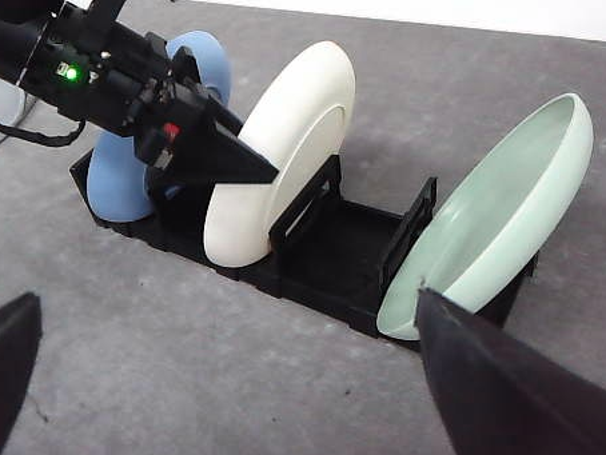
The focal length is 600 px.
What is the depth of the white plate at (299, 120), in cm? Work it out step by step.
Physical size ≈ 19.0 cm
Edge pixels: (208, 257), (347, 54)
Size in pixels = √((347 - 208)² + (257 - 54)²) = 246 px
Depth = focal length · physical size / size in pixels = 600 · 19.0 / 246 = 46.3 cm
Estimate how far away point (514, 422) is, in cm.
9.0
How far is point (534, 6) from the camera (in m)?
0.732
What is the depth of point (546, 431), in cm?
8.2
